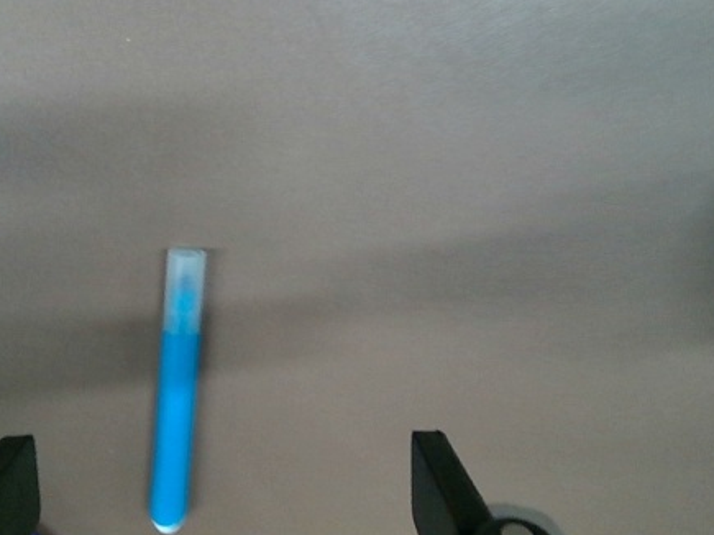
* **tool tip to the marker (centimetres):** 11.6
